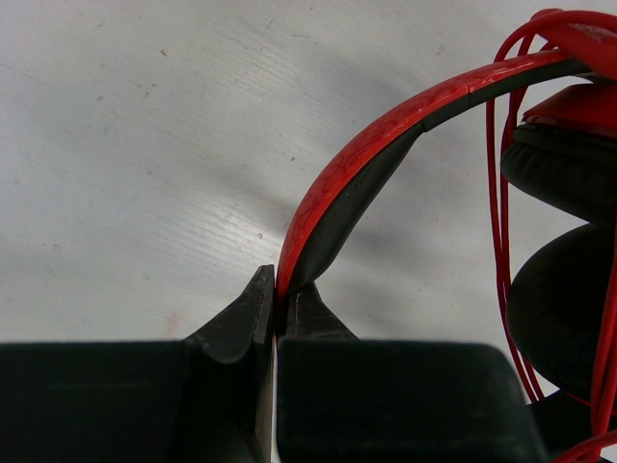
The photo places pixel 46,225 at a depth of 8.8 inches.
The scene depth at pixel 371,82 is 9.5 inches.
The photo places pixel 78,83 at a depth of 8.0 inches.
From where the picture was taken, pixel 250,257 is about 10.3 inches away.
The depth gap between pixel 176,69 and the farther pixel 334,287 is 2.9 inches.
The distance from the camera to pixel 40,133 comes out to 8.1 inches.
